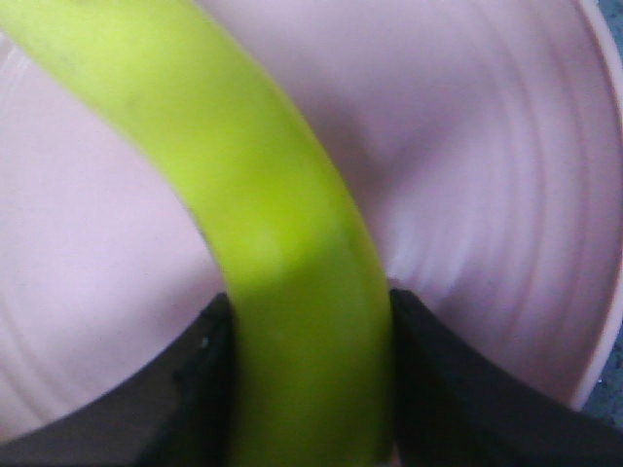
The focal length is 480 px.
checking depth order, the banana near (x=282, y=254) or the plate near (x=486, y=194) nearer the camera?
The banana.
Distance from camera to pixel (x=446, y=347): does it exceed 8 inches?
No.
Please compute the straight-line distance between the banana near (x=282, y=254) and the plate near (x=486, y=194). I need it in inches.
2.5 inches.
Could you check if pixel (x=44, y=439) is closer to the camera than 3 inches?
Yes.
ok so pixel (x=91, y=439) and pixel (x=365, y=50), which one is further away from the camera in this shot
Pixel (x=365, y=50).
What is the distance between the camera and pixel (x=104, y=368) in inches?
5.3 inches.
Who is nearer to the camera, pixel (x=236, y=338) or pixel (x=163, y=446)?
Pixel (x=163, y=446).
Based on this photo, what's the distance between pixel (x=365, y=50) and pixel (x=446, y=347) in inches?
3.5 inches.
